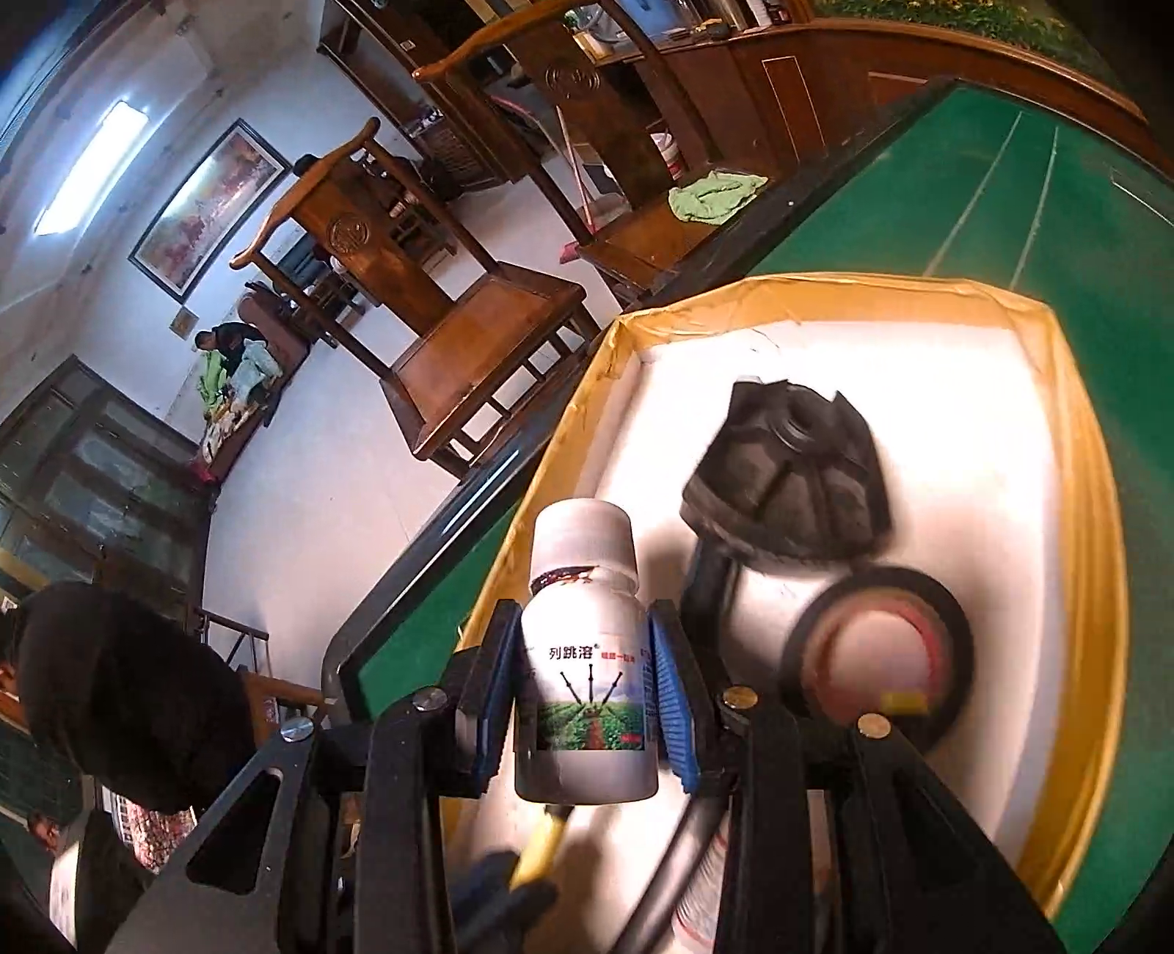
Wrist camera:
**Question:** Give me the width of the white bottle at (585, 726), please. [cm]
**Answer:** 3.0 cm

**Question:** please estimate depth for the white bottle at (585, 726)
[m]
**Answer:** 0.088 m

